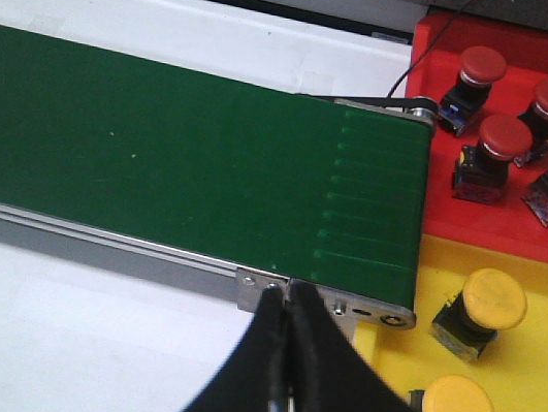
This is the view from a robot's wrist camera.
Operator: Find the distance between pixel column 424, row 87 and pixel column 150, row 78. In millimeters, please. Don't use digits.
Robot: Two hundred forty-six millimetres.
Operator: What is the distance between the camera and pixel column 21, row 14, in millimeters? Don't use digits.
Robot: Five hundred thirteen millimetres.
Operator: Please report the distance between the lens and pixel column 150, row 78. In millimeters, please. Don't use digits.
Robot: Three hundred eighty-seven millimetres.
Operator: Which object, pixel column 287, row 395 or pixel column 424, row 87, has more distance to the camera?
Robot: Pixel column 424, row 87.
